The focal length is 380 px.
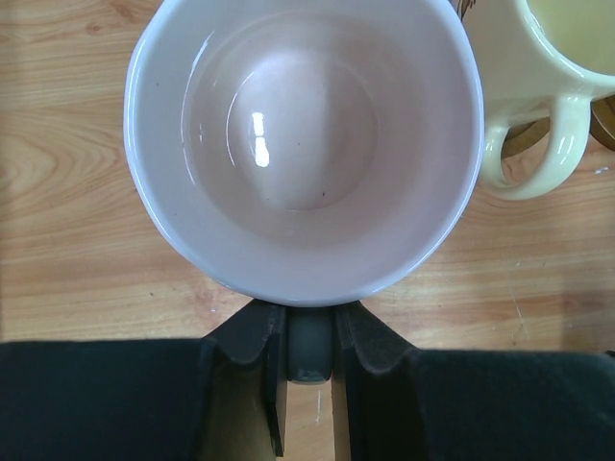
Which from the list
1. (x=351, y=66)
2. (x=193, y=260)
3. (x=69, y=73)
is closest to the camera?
(x=193, y=260)

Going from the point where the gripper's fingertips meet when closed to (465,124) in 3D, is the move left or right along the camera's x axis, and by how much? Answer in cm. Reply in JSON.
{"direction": "right", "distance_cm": 4.1}

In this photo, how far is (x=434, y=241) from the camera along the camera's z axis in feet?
0.32

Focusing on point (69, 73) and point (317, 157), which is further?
point (69, 73)

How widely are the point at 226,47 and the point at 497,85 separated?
0.375ft

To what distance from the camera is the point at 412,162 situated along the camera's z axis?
11.5 cm

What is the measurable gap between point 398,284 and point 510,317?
0.08 metres

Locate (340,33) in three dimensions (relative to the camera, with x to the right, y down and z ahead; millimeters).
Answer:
(8, -62, 114)

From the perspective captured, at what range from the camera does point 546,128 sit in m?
0.22

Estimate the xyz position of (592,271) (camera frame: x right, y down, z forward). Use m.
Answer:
(0.183, 0.025, 0.244)

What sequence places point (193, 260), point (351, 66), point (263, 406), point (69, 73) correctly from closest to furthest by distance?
point (263, 406)
point (193, 260)
point (351, 66)
point (69, 73)

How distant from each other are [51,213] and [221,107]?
161 millimetres

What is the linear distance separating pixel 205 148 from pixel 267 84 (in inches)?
1.21

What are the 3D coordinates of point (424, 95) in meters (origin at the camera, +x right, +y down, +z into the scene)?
(0.032, -0.041, 0.110)

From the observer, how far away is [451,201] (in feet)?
0.33

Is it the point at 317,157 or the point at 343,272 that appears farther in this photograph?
the point at 317,157

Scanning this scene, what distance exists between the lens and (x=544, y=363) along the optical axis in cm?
3.3

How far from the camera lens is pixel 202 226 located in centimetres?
10.4

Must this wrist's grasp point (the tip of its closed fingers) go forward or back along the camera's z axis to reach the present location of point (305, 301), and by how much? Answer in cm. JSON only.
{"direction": "back", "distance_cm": 4.9}

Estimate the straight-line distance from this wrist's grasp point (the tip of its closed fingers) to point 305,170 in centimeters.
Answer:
4.4

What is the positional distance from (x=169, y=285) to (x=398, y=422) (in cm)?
21.2

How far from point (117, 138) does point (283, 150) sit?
138mm

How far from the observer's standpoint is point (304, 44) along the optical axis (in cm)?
11.9

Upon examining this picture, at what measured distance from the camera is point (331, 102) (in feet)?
0.42

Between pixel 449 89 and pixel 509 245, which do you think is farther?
pixel 509 245

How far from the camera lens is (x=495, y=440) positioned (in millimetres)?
29

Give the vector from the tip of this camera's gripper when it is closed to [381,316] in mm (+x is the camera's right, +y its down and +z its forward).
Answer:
(43, 34, 88)
